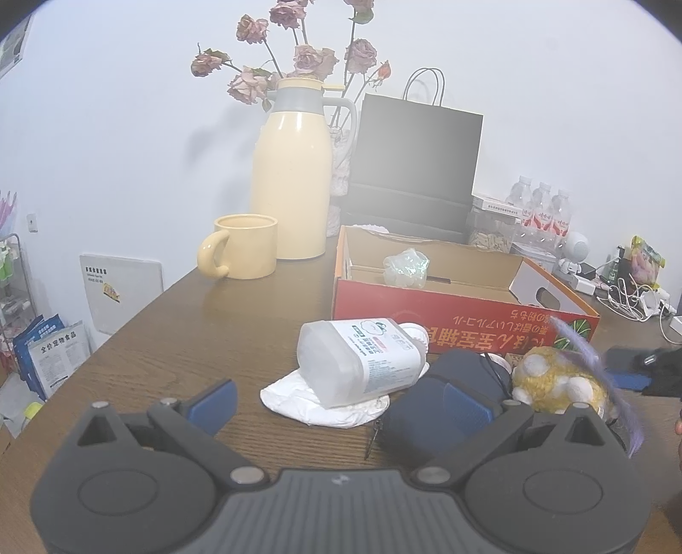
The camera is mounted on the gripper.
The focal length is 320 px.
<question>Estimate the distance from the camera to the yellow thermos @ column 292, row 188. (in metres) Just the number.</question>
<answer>0.470</answer>
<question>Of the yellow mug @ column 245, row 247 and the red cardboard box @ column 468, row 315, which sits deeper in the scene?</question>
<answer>yellow mug</answer>
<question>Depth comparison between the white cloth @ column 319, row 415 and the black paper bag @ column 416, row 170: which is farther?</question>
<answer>black paper bag</answer>
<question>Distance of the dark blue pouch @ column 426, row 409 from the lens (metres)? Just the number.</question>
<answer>0.210</answer>
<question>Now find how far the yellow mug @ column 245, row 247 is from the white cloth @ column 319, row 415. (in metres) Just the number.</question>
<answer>0.278</answer>
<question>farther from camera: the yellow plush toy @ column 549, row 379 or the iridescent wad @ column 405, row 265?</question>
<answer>iridescent wad</answer>
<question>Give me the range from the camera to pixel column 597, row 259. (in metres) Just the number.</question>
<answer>0.706</answer>
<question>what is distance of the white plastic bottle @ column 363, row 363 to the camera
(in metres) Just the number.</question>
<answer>0.212</answer>
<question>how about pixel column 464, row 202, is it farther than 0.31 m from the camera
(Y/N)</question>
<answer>Y</answer>
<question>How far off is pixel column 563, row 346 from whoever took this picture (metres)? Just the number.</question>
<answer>0.307</answer>
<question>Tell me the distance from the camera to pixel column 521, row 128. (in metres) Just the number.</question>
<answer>0.597</answer>
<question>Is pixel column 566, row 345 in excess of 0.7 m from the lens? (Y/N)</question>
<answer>N</answer>
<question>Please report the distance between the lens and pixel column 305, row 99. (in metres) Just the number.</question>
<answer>0.429</answer>
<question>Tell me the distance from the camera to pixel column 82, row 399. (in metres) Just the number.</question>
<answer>0.192</answer>
